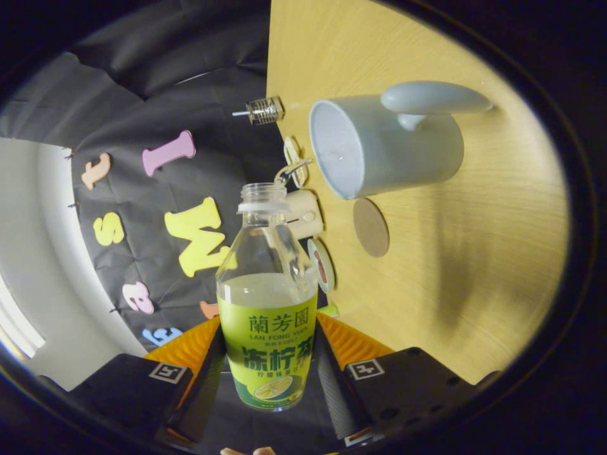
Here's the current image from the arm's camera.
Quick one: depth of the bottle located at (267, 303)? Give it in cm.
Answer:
Approximately 9.3 cm.
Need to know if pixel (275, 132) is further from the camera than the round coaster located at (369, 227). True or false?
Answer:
true
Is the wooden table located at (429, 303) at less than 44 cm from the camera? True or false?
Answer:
true
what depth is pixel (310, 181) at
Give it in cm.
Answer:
55.4 cm.
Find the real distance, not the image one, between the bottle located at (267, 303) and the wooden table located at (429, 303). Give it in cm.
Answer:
~21.8 cm
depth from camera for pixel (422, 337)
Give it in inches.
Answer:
Pixel (422, 337) sits about 8.1 in away.
